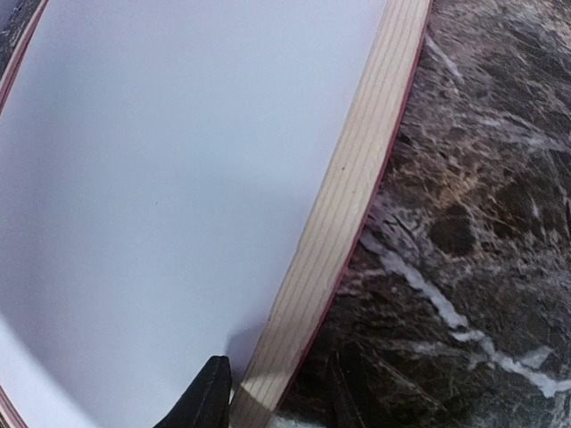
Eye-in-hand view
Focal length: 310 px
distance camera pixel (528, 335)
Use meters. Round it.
0.08 m.
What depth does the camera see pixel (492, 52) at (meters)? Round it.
0.09 m.
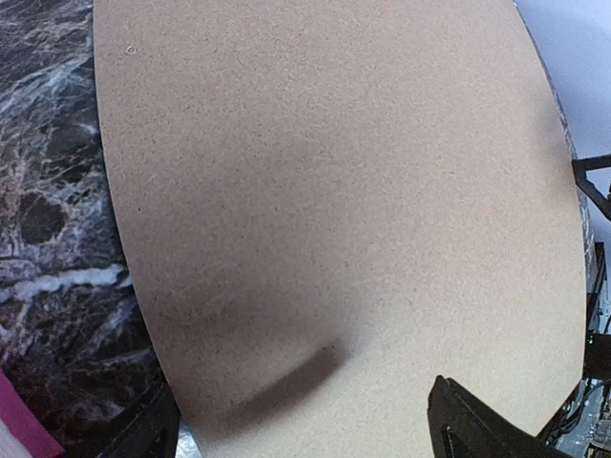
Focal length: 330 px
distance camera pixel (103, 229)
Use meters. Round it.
0.09 m.
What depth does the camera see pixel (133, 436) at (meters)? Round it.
0.06 m.
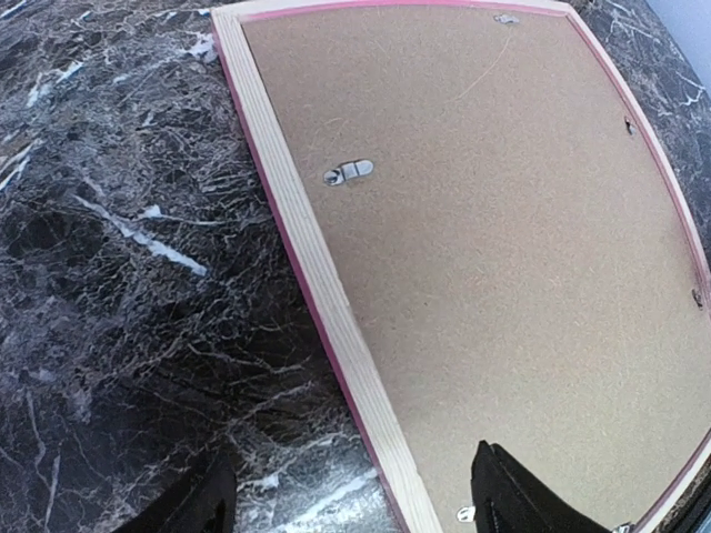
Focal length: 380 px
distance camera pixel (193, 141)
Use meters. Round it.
0.18 m.
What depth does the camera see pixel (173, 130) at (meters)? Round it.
0.18 m.
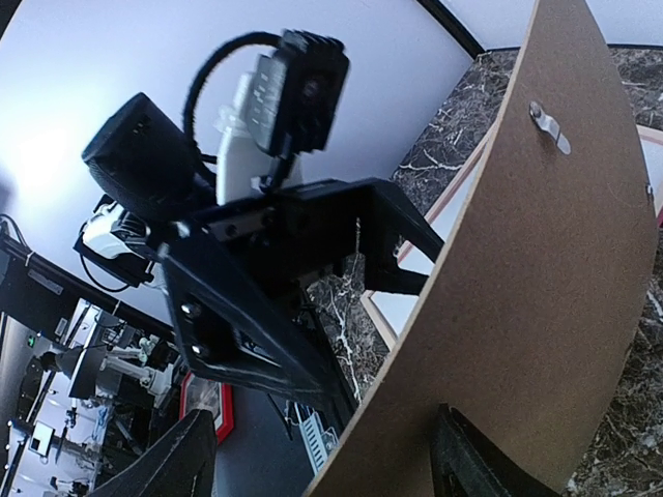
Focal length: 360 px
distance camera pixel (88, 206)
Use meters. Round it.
0.65 m.
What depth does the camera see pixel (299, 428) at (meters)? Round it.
0.57 m.
